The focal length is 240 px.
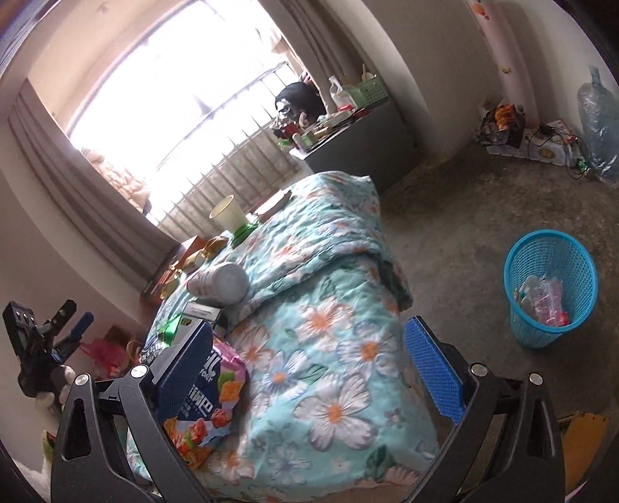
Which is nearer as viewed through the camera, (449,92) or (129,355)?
(449,92)

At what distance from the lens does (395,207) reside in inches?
43.10

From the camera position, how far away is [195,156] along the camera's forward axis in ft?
6.900

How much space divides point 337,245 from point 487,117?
1.173m

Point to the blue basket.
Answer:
(549, 286)

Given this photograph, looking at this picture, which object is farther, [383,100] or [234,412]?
[383,100]

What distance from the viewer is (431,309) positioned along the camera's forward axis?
0.667 meters

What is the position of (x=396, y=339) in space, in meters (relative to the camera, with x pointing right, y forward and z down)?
(0.087, 0.209, 0.081)

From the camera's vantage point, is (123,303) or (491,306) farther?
(123,303)

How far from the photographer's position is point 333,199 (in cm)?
43.1

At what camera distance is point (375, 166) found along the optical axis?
1.135 meters

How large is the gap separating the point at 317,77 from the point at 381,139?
0.533 metres

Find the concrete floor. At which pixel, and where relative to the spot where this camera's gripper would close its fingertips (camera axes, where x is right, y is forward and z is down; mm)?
(464, 216), offset (628, 664, -192)

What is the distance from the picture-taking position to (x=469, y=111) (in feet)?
3.063

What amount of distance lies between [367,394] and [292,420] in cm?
7.3

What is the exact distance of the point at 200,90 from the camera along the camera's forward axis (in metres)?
1.881

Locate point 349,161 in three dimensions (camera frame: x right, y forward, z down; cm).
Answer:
(20.9, 109.3, -46.0)

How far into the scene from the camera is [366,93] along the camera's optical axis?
986 mm

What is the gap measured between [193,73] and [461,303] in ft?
9.504
